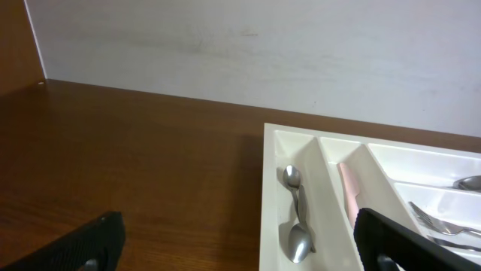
How far is the fork from the tool's pointing line, up or down, in the wrist camera image? [cm]
down 18.3

Estimate the sideways and vertical offset of the silver utensil at <301, 245> from the gripper's line of sight. [cm]
right 6.7 and down 15.6

If I wanted my jaws lined up with the fork, how far would I slide sideways? [cm]
right 27.8

if the hand moves 40 cm straight ahead, does it still fall short of the white plastic utensil at <351, 187>
no

How far are the pincers' tips from the spoon at <291, 176>? [cm]
28.2

Check: the white plastic utensil at <351, 187> lies to the left of the end effector?
no

Determine if the end effector, advanced 7 cm along its pointing direction, would still be short of the silver utensil at <301, 245>.
yes

